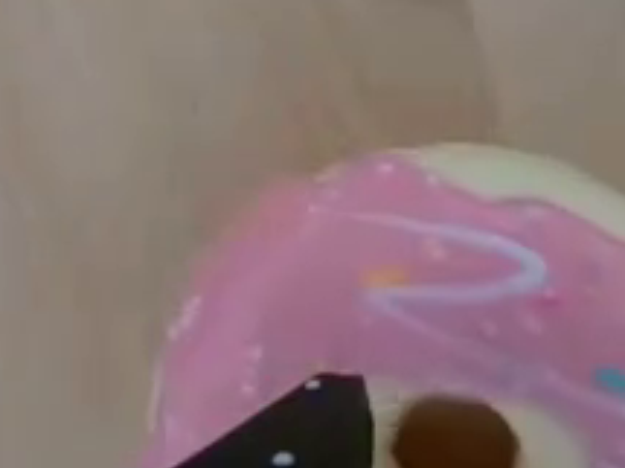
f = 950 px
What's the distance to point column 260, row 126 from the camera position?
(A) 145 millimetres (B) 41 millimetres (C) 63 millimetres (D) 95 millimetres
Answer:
A
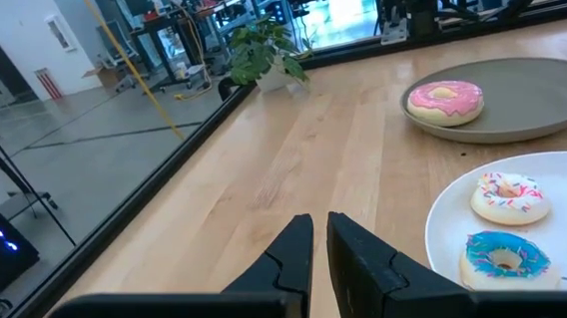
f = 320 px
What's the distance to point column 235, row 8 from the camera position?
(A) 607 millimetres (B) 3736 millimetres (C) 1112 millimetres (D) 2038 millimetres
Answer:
B
